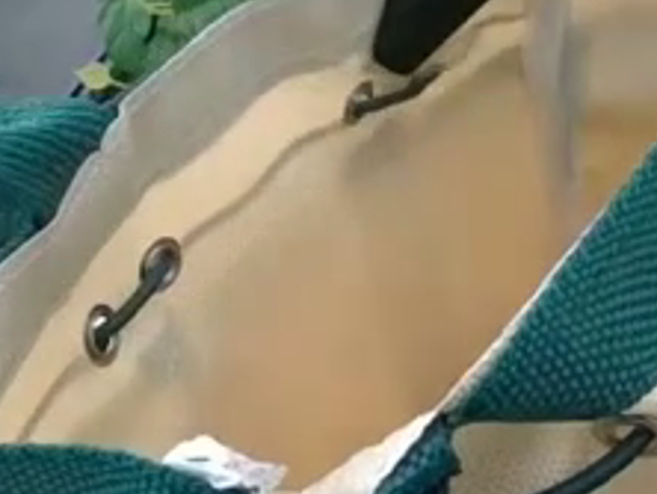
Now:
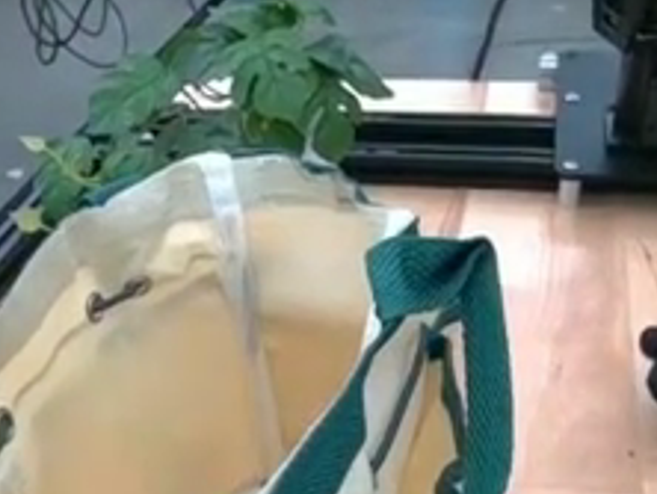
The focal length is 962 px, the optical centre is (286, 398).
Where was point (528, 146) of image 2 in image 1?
out of view
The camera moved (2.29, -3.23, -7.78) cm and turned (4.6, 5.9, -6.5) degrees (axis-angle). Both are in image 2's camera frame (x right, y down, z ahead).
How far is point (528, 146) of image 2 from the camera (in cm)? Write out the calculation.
In image 1: out of view, so can't triangulate
Depth ≈ 62.1 cm
